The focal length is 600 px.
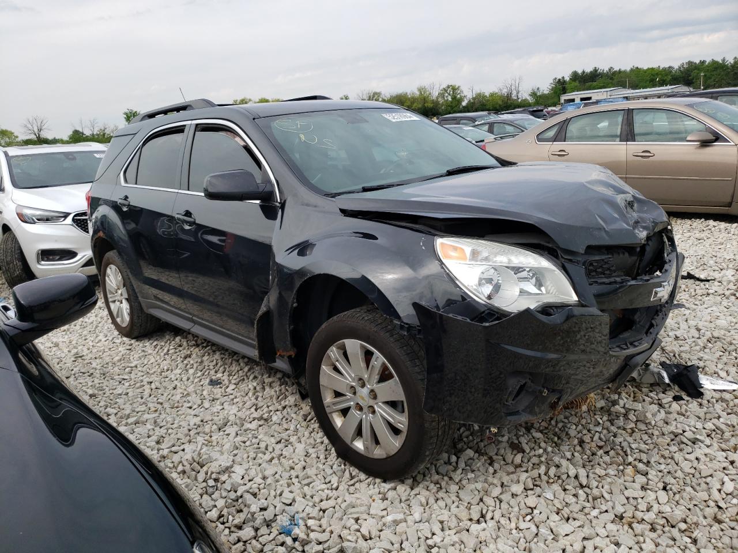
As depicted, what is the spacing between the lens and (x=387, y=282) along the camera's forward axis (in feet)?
8.11

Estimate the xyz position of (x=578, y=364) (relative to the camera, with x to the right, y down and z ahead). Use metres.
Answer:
(0.81, 0.34, 2.32)

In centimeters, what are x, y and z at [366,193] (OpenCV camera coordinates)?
(-1, -41, 299)

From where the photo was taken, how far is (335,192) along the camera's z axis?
10.0 ft

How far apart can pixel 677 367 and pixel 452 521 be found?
186 cm

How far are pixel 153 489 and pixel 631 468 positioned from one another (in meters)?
2.20

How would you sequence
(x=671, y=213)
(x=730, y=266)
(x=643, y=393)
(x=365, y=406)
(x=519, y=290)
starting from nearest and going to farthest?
(x=519, y=290)
(x=365, y=406)
(x=643, y=393)
(x=730, y=266)
(x=671, y=213)

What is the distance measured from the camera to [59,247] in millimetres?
6750

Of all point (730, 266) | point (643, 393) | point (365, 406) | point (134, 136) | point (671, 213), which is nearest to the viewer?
point (365, 406)

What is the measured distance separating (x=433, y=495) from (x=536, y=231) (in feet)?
4.23

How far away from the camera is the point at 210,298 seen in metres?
3.69

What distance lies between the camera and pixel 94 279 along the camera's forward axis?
24.9 feet

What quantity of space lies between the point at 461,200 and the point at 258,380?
2.14 metres

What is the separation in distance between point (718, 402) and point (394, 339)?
2.05 metres

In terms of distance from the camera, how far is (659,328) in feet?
8.86

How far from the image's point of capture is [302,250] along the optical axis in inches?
113

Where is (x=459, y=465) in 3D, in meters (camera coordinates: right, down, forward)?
(0.44, 0.92, 2.91)

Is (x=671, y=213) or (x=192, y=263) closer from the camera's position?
(x=192, y=263)

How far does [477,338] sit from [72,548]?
4.76ft

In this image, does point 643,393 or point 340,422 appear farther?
point 643,393

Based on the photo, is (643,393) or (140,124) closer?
(643,393)

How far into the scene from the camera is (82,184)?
7.68 meters

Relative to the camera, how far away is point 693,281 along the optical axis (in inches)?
209
